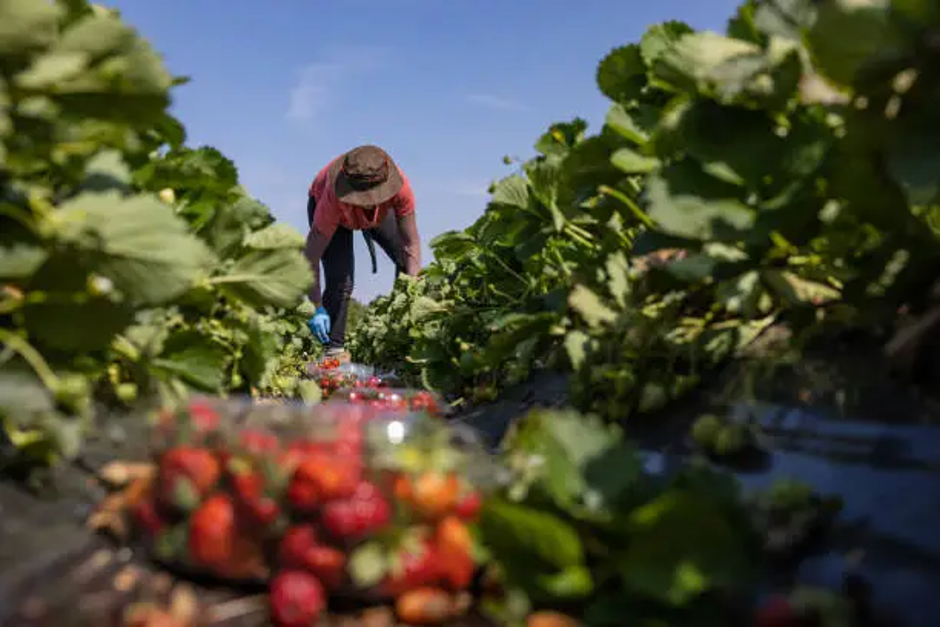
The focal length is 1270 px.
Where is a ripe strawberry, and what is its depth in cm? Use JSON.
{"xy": [455, 552], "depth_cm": 63.7}
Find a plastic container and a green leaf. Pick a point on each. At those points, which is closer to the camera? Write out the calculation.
Plastic container: at (312, 497), depth ≈ 64.7 cm
Green leaf: at (132, 245), depth ≈ 77.4 cm
Compare the depths: 64.7 < 77.4
Closer: plastic container
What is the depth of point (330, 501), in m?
0.646
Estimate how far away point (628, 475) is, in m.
0.676
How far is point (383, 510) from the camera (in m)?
0.639
